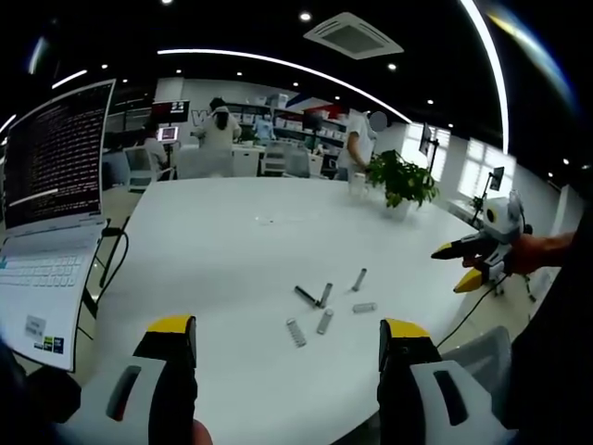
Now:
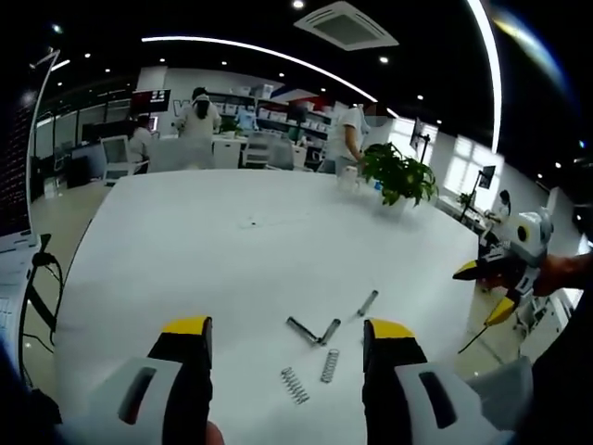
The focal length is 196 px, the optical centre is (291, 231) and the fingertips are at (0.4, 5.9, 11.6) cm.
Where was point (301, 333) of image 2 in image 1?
[305, 298]
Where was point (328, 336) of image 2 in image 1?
[325, 299]
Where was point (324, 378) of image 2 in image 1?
[320, 331]
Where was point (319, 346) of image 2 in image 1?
[318, 308]
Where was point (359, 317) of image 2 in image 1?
[353, 292]
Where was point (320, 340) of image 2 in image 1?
[318, 303]
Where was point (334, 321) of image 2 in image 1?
[328, 284]
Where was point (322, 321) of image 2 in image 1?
[321, 288]
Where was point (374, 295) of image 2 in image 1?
[364, 272]
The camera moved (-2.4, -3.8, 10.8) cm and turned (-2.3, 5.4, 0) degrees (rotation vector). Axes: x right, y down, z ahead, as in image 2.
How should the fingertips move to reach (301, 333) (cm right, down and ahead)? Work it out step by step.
Same point in image 1: (305, 298)
Lens distortion: too large to triangulate
Depth ≈ 27.1 cm
Right of the camera ≈ 1.5 cm
Down from the camera ≈ 15.6 cm
From the fingertips = (right, down, depth) − fingertips = (1.5, 15.6, 27.1) − (0.4, 5.9, 11.6) = (1.1, 9.7, 15.5) cm
Between the fingers? no
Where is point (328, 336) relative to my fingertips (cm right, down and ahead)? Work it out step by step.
Same point in image 1: (325, 299)
Lens distortion: too large to triangulate
Depth ≈ 24.7 cm
Right of the camera ≈ 5.3 cm
Down from the camera ≈ 15.0 cm
From the fingertips = (right, down, depth) − fingertips = (5.3, 15.0, 24.7) − (0.4, 5.9, 11.6) = (4.9, 9.1, 13.1) cm
Between the fingers? no
